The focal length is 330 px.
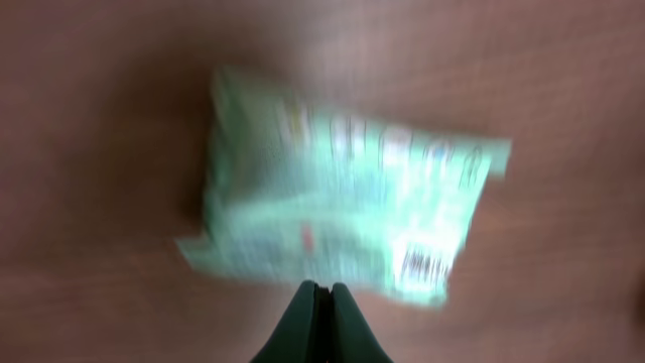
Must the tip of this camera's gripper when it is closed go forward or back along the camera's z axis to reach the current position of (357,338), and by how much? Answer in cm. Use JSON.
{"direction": "back", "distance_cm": 3.3}

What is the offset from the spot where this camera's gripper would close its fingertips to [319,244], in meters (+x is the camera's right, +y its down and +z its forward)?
(-0.001, -0.007, 0.047)

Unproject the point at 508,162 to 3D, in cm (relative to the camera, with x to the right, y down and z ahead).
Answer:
(9.3, -1.0, 16.4)

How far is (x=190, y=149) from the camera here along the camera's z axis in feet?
0.467

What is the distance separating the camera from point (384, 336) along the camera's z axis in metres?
0.182

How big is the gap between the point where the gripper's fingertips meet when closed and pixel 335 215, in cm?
4.9

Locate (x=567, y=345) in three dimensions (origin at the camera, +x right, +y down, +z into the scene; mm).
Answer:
(153, 102, 203)

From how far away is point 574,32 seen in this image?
0.151 meters

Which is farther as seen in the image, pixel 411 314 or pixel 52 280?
pixel 411 314

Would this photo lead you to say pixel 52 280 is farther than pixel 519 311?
No

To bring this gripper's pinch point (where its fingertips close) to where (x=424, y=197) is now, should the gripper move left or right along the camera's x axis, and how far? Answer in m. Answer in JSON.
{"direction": "right", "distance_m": 0.046}

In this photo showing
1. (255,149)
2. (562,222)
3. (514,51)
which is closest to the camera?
(255,149)

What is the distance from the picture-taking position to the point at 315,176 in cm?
13.3

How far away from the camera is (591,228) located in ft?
0.594

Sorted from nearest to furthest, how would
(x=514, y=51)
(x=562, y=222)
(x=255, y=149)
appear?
1. (x=255, y=149)
2. (x=514, y=51)
3. (x=562, y=222)

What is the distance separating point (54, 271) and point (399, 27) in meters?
0.190

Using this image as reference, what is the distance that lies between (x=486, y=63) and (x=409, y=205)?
0.074 metres

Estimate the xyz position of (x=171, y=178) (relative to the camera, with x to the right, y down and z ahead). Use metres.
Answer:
(-0.067, -0.002, 0.145)

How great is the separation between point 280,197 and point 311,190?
0.013 m

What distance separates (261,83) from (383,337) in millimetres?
148

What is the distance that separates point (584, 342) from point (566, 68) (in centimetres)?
17.0

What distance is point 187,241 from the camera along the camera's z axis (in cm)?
15.3

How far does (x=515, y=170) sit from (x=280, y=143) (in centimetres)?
12.1

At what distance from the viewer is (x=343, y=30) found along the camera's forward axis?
138 millimetres

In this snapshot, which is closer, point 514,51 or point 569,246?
point 514,51

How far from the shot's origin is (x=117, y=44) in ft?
0.421

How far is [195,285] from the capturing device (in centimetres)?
15.9
